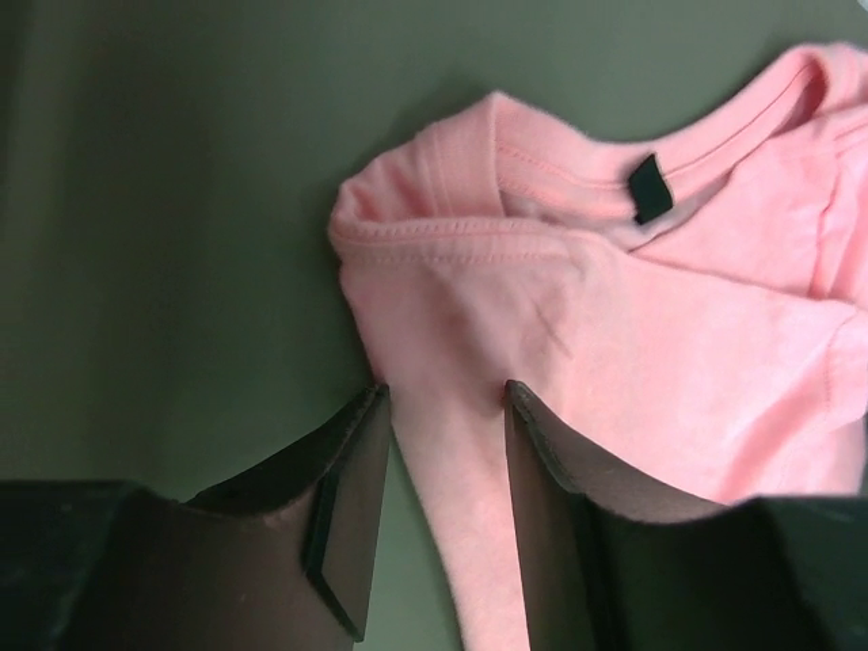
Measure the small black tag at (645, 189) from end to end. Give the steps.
Real size ≈ 1.8 cm
Endpoints: (637, 169), (657, 218)
Apparent size = √((657 - 637)² + (218 - 169)²) = 53 px
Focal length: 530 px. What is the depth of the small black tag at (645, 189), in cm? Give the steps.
Depth = focal length × real size / apparent size = 530 × 1.8 / 53 = 18.0 cm
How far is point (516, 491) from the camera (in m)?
0.127
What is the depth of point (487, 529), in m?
0.167
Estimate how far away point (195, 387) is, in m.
0.130
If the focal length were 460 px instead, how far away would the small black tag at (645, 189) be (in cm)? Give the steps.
Depth = focal length × real size / apparent size = 460 × 1.8 / 53 = 15.6 cm
